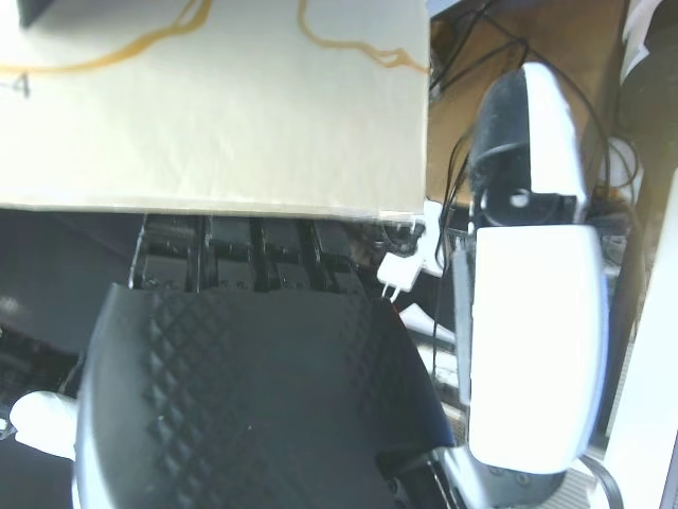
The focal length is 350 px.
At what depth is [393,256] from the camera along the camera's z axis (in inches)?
31.28

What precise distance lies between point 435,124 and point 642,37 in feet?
1.143

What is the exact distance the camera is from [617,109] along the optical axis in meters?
0.564

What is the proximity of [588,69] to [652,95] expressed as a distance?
0.106 m

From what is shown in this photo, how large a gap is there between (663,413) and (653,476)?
0.293ft

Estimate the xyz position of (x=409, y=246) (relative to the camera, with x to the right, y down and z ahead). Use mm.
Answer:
(128, -71, 763)

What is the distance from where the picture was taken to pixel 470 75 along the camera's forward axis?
67.0 cm

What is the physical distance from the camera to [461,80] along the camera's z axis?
696 millimetres

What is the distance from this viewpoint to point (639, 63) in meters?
0.509

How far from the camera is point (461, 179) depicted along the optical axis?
1.981ft

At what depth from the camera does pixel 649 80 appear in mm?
515

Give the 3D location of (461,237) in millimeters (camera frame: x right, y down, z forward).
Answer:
(192, -73, 608)

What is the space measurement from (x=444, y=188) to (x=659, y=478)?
20.99 inches

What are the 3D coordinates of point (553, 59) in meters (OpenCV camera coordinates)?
(0.334, -0.360, 0.565)

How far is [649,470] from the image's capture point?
478 millimetres

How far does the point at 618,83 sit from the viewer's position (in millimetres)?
552
